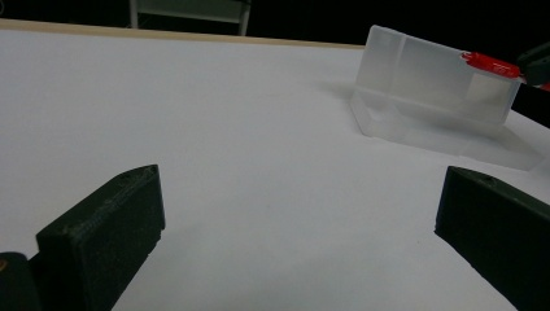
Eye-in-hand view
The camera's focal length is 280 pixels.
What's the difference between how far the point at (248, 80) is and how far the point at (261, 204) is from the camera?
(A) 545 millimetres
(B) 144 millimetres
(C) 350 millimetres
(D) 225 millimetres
B
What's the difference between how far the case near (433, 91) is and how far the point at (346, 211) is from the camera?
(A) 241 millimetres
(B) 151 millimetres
B
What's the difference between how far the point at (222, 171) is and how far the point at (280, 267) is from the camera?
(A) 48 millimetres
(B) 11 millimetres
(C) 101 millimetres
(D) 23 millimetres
A
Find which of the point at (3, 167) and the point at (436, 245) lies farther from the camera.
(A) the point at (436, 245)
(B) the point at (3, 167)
A
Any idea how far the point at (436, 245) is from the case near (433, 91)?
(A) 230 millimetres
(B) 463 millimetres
A
